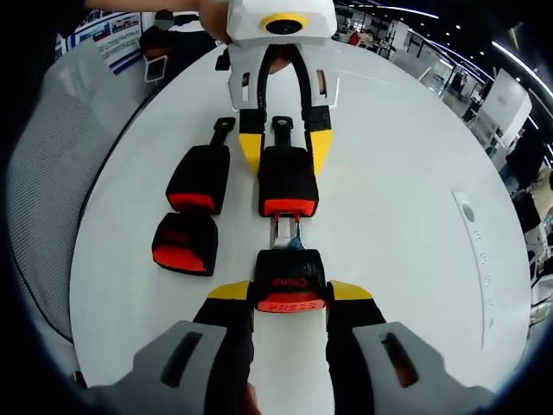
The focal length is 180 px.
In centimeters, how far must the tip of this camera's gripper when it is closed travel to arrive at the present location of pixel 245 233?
6.2

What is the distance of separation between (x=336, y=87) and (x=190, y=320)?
0.762ft

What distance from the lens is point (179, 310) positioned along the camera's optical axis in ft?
0.382

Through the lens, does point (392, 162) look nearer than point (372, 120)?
Yes

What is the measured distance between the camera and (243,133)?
0.149m

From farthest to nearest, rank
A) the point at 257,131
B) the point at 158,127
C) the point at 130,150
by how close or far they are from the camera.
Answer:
the point at 158,127 > the point at 130,150 > the point at 257,131

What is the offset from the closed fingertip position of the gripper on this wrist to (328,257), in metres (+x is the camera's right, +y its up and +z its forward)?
(0.038, 0.018, 0.029)

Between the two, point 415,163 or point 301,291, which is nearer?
point 301,291

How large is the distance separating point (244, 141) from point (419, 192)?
0.240 meters

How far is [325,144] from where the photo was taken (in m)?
0.159

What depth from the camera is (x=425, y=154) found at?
254 millimetres

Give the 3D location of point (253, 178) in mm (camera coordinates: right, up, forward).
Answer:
(-29, 31, 189)

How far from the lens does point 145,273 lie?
0.415 ft

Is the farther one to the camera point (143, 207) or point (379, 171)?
point (379, 171)

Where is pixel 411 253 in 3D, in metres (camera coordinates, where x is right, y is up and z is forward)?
(0.145, -0.051, 0.163)

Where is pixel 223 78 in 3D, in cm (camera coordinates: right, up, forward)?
(-13.6, 30.4, 33.6)

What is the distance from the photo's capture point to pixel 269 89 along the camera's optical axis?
30.1 cm

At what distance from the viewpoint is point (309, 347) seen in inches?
4.47

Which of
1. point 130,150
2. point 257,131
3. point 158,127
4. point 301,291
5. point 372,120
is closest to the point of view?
point 301,291

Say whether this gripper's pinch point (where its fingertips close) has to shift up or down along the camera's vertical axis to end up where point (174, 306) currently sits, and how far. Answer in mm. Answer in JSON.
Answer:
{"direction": "down", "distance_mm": 20}

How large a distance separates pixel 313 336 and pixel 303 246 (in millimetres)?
76

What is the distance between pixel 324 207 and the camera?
18.0cm

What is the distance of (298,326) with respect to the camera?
12.3 cm

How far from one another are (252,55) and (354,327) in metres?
0.191

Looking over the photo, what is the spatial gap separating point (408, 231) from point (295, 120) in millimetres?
212

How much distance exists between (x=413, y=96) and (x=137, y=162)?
77.9 cm

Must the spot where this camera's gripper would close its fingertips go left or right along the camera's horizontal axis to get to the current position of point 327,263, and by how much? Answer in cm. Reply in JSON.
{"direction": "right", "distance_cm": 3.6}
